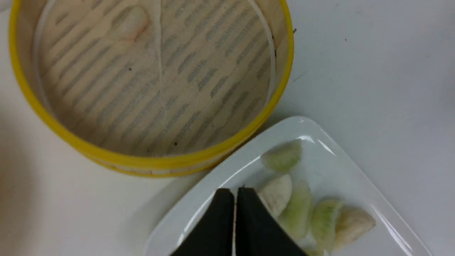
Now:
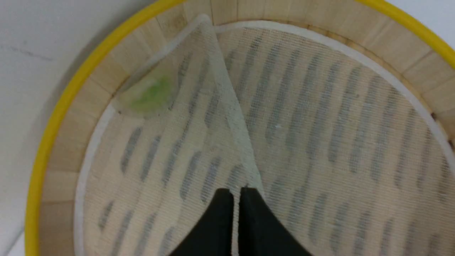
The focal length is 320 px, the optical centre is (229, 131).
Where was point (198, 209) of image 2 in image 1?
[122, 36]
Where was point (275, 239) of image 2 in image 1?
on the gripper
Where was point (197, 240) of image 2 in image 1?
on the gripper
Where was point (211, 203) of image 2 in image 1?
on the gripper
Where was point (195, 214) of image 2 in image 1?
[119, 38]
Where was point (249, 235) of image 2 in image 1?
on the gripper
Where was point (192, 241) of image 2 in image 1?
on the gripper
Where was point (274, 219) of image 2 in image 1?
on the gripper
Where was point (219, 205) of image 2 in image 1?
on the gripper
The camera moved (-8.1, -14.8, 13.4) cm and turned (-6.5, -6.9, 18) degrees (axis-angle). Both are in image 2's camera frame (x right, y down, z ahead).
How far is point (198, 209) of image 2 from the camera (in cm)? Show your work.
In image 1: (122, 36)
Lens distortion: small
Corrected for the turn = (122, 36) rotated by (6.5, 6.9, -18) degrees = (131, 32)
Parallax in y = 32 - 209 = -177 px
Pixels from centre = 32 - 131 = -99 px
Depth = (focal length * move down - pixels from centre * move ahead) / parallax = (320 * (-14.8) - (-99) * 13.4) / (-177) = (-4736 - (-1326.6)) / (-177) = -3409.4 / (-177) = 19.3 cm
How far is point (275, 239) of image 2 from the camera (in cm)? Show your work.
In image 1: it moves with the camera, so can't triangulate
Depth ≈ 8.1 cm
